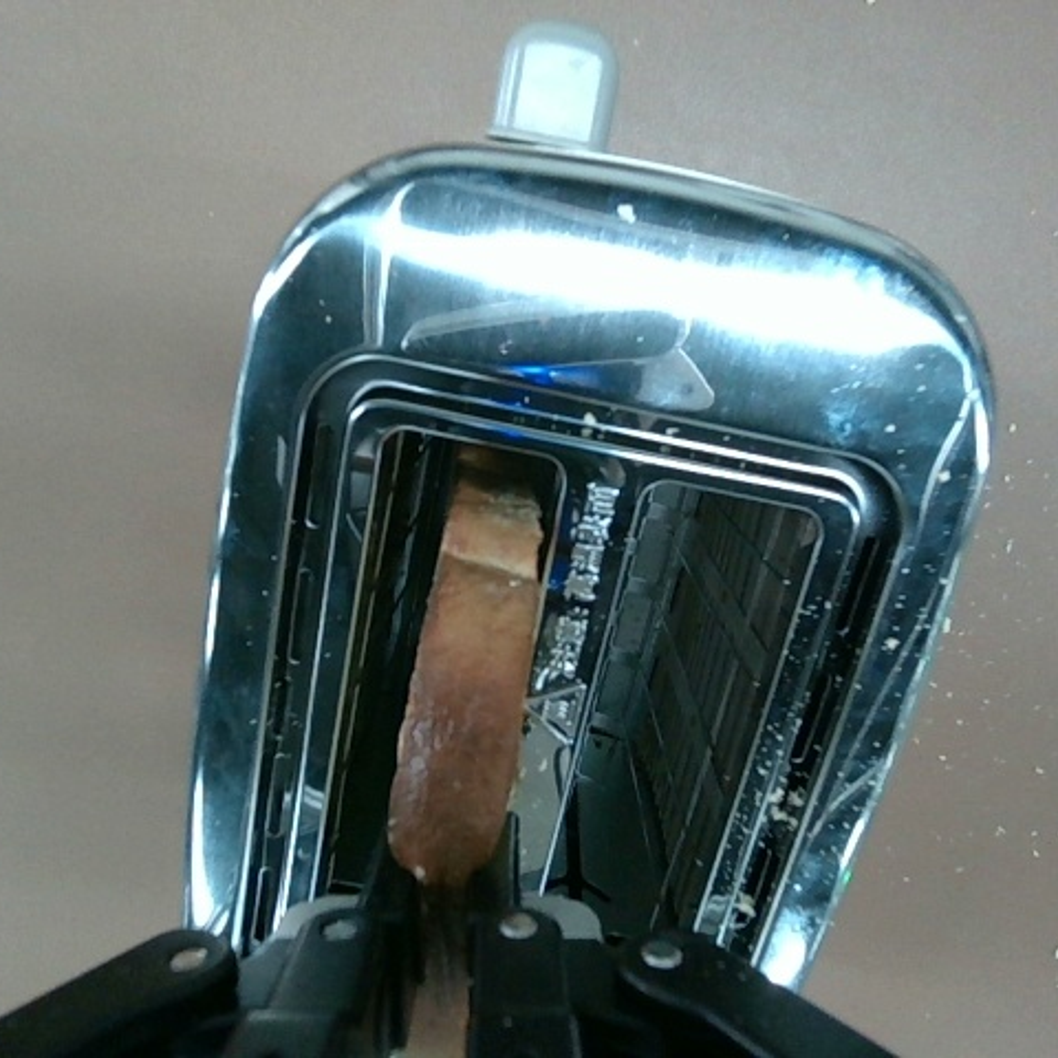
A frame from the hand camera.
**Question:** If you stood where the camera is, facing the same way, which way, right or left, would you turn your head to look straight at the toaster?
**Answer:** right

**Question:** If the toaster were pushed sideways toward the image's middle, would it go right or left?
**Answer:** left

